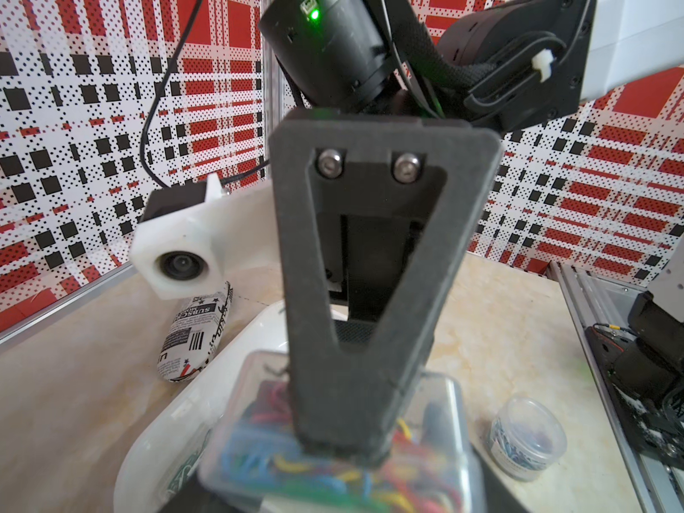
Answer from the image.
The distance between the camera and the point at (155, 409) comes out to 313 millimetres.
The distance from the point at (87, 116) to the point at (591, 312) is 868 millimetres.
Between the point at (591, 312) and the point at (87, 116), the one that lies farther from the camera is the point at (591, 312).
The segment joining the point at (535, 388) and the point at (155, 409) has a length of 465 millimetres.
